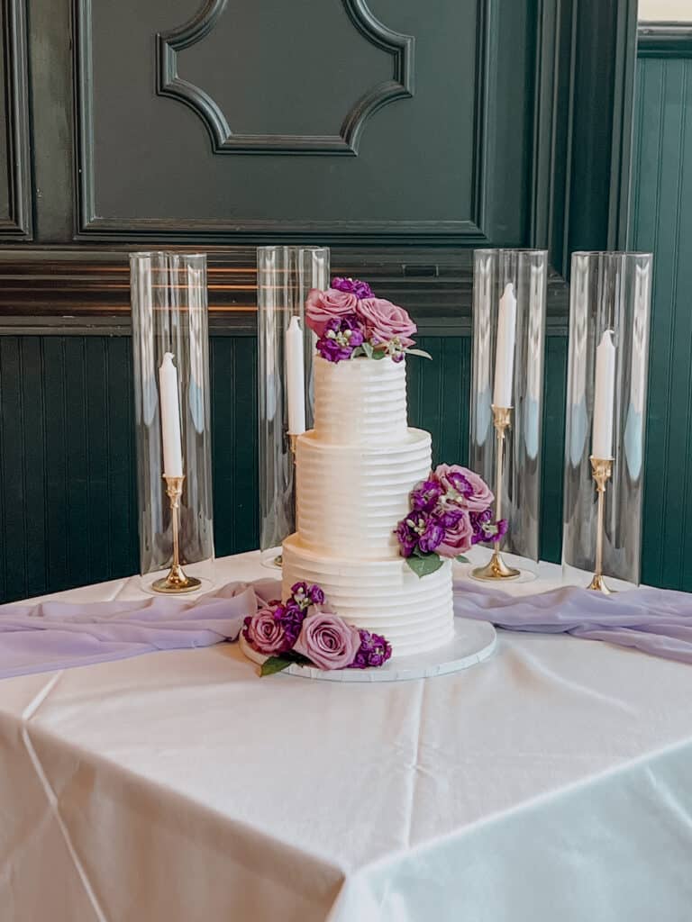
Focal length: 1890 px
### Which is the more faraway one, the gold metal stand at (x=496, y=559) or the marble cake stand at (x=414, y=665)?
gold metal stand

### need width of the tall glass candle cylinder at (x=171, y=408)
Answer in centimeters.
9.3

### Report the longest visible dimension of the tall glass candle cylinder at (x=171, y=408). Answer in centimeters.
41.5

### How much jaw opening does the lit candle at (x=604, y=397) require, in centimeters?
2.4

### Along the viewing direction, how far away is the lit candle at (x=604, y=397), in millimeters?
2384

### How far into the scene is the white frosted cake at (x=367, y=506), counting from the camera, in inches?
84.2

